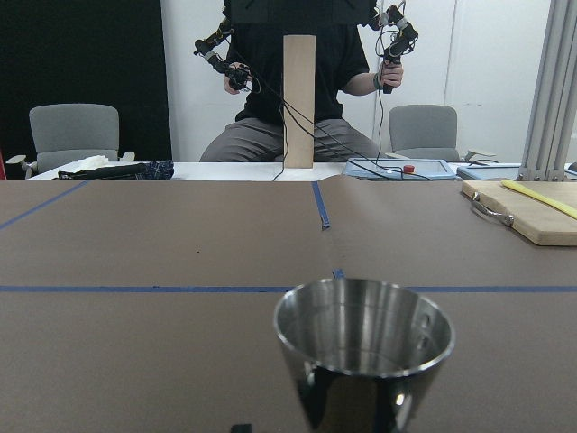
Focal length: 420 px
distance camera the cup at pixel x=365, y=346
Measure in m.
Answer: Approximately 0.14 metres.
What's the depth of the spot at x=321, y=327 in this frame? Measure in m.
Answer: That's 0.14 metres.
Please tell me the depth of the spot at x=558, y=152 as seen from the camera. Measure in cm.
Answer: Looks like 70 centimetres.
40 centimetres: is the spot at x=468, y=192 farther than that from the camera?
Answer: Yes.
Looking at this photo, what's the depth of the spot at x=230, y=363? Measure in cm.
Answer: It's 28 centimetres away.
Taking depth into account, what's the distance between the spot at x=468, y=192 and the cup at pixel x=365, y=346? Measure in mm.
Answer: Best guess: 577 millimetres.
